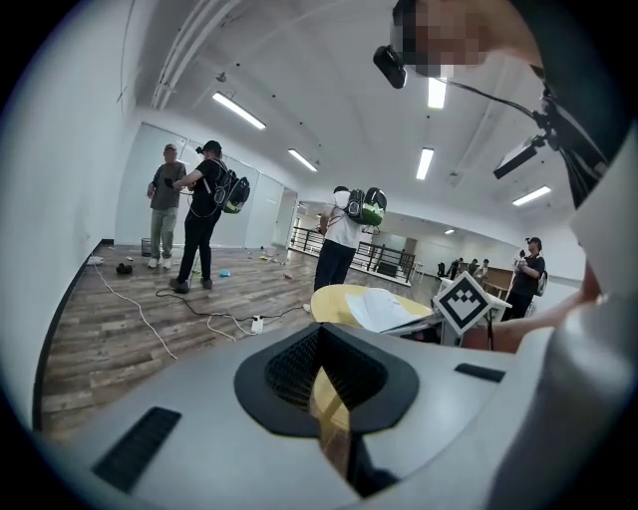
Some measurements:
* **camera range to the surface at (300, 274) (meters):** 3.13
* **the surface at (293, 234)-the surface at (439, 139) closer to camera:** surface at (439, 139)
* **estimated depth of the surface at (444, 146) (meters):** 2.40
